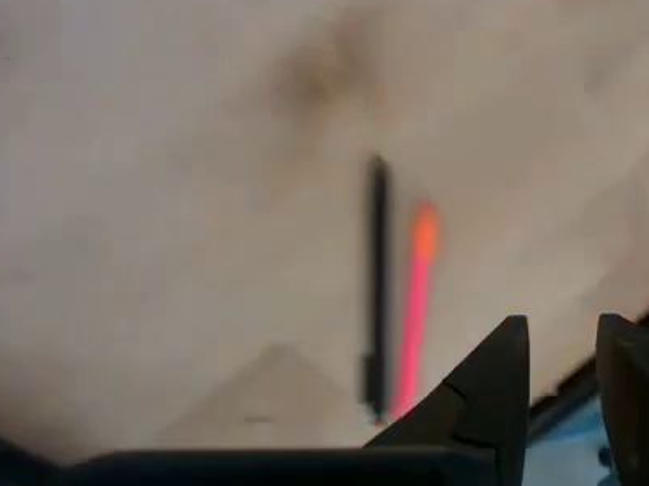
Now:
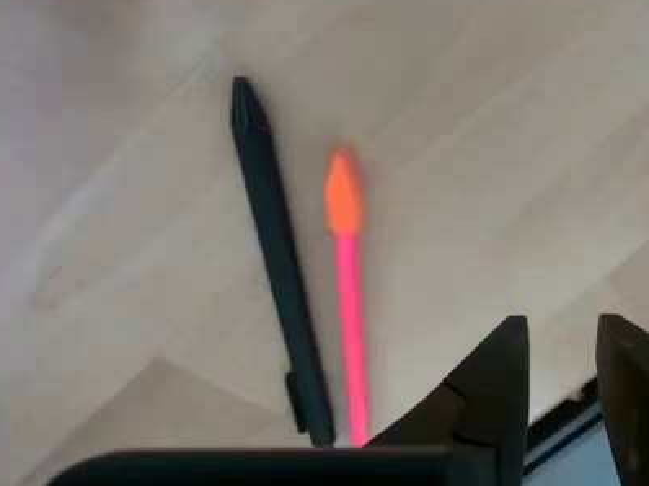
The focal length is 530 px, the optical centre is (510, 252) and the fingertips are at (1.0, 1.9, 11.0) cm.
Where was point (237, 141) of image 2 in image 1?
[370, 198]
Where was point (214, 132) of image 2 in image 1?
[352, 192]
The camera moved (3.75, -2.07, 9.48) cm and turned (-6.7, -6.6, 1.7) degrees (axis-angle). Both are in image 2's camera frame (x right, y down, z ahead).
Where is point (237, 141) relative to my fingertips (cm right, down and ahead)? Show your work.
In image 1: (370, 198)
Lens distortion: small
Without the rotation = (370, 198) rotated by (6.7, 6.6, -1.7) degrees = (429, 140)
Shift in x = 429 - 237 = 192 px
Pixels from centre = 429 - 510 = -81 px
Depth = (focal length * move right - pixels from centre * move ahead) / shift = (530 * 3.75 - (-81) * 9.48) / 192 = (1987.5 - (-767.88)) / 192 = 2755.38 / 192 = 14.4 cm
Right of the camera = (x - centre x) * depth / focal length = (237 - 510) * 14.4 / 530 = -7.4 cm
Down from the camera = (y - centre y) * depth / focal length = (141 - 252) * 14.4 / 530 = -3.0 cm
Offset = (right, down, depth) - fingertips = (-7.4, -3.0, 14.4) - (1.0, 1.9, 11.0) = (-8.4, -4.9, 3.4) cm
Between the fingers? no
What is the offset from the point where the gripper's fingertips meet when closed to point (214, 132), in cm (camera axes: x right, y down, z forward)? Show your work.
In image 1: (352, 192)
Lens distortion: small
Without the rotation = (352, 192) rotated by (6.7, 6.6, -1.7) degrees = (412, 134)
Shift in x = 412 - 214 = 198 px
Pixels from centre = 412 - 510 = -98 px
Depth = (focal length * move right - pixels from centre * move ahead) / shift = (530 * 3.75 - (-98) * 9.48) / 198 = (1987.5 - (-929.04)) / 198 = 2916.54 / 198 = 14.7 cm
Right of the camera = (x - centre x) * depth / focal length = (214 - 510) * 14.7 / 530 = -8.2 cm
Down from the camera = (y - centre y) * depth / focal length = (132 - 252) * 14.7 / 530 = -3.3 cm
Offset = (right, down, depth) - fingertips = (-8.2, -3.3, 14.7) - (1.0, 1.9, 11.0) = (-9.2, -5.2, 3.7) cm
Between the fingers? no
